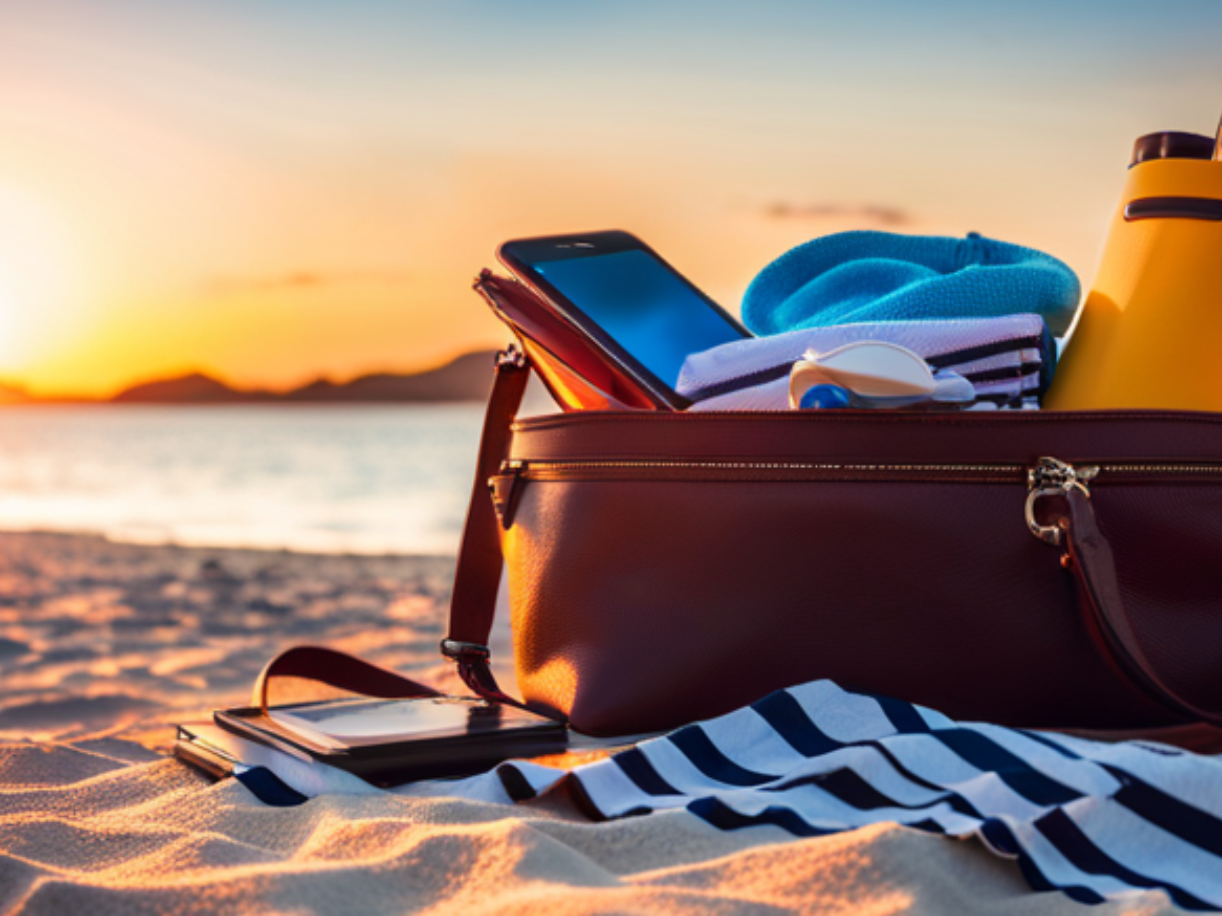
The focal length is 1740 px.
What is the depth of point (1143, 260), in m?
0.900
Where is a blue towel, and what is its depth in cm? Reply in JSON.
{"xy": [906, 281], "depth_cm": 99.1}
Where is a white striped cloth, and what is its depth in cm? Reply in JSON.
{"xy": [937, 342], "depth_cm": 89.0}
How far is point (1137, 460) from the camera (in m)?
0.849
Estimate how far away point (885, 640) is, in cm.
86.4
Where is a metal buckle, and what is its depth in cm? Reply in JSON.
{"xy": [1055, 485], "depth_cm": 83.4}
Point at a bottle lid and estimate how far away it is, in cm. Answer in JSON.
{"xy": [1172, 147], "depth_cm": 93.7}
